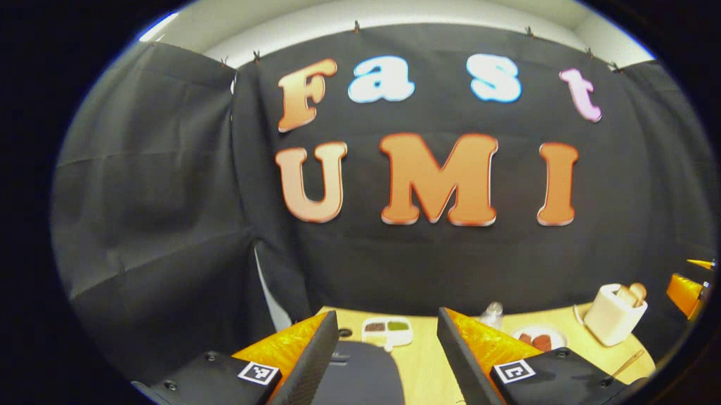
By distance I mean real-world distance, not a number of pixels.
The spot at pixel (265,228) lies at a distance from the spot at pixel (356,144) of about 66 centimeters.
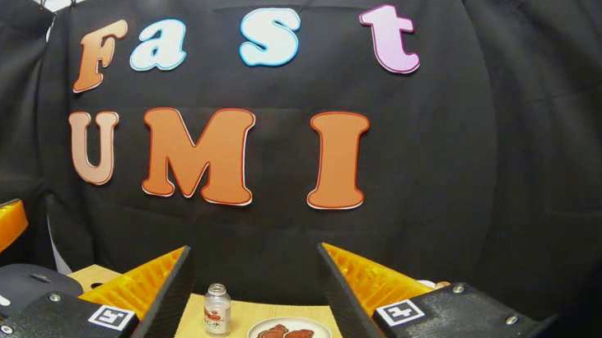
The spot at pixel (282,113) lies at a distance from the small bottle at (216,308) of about 58 centimeters.
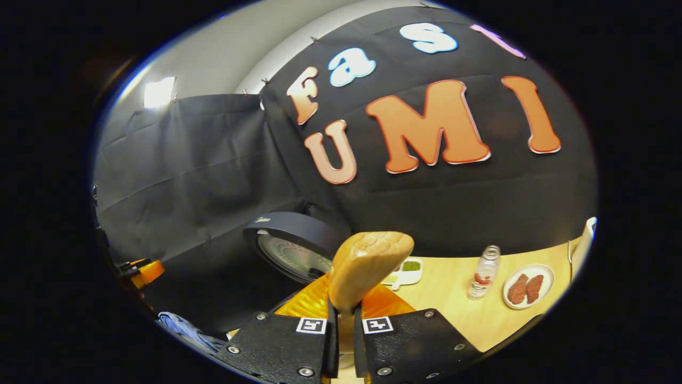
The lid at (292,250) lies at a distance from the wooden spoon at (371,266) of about 24 centimeters.
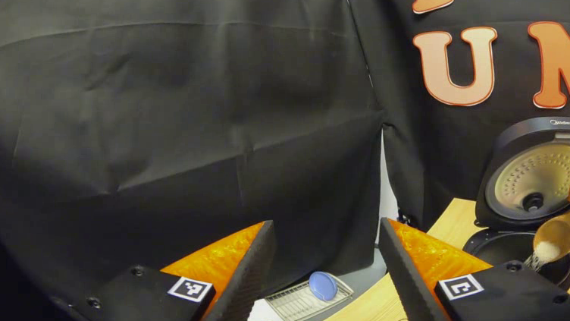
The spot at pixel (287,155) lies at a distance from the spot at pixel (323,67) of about 39 centimeters.
